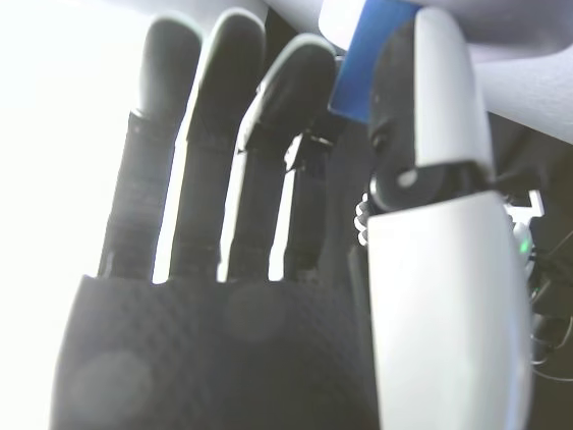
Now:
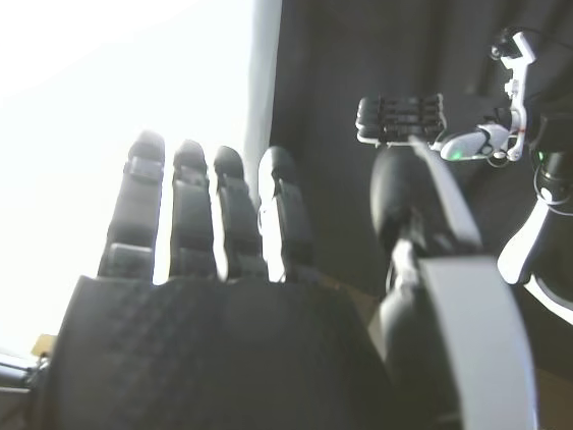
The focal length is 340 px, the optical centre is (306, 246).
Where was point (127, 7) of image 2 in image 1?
[37, 104]
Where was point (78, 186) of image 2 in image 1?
out of view
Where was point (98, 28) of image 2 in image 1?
out of view
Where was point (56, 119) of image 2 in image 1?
out of view
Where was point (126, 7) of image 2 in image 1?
[35, 104]
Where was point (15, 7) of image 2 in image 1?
out of view
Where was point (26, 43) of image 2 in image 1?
out of view
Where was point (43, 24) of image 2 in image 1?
out of view
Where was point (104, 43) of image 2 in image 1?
out of view
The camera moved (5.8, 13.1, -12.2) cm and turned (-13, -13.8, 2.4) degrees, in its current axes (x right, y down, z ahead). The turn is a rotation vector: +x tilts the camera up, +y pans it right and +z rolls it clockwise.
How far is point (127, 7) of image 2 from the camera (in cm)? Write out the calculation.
In image 1: (37, 104)
Lens distortion: too large to triangulate
Estimated depth ≈ 47.6 cm
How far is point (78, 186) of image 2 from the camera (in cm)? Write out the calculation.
In image 1: out of view, so can't triangulate
Estimated depth ≈ 53.8 cm
